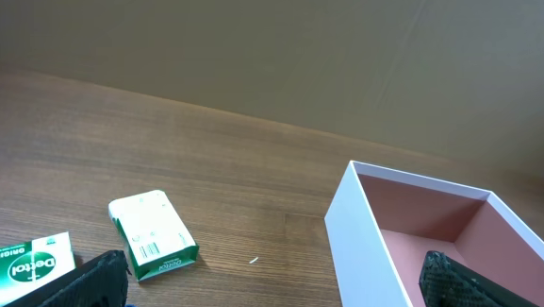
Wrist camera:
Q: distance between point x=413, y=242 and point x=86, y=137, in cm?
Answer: I get 46.6 centimeters.
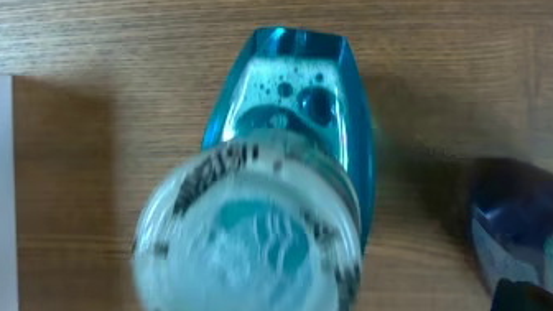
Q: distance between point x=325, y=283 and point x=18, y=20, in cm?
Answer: I get 24.1 centimeters.
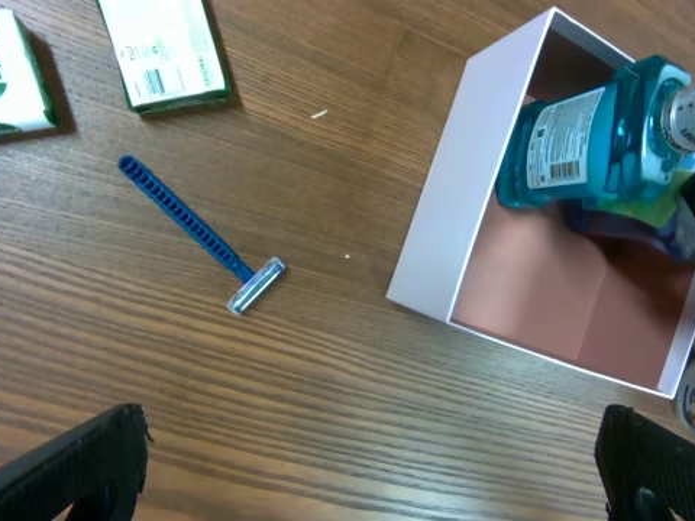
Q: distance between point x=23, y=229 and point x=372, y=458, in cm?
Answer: I get 27.0 centimeters.
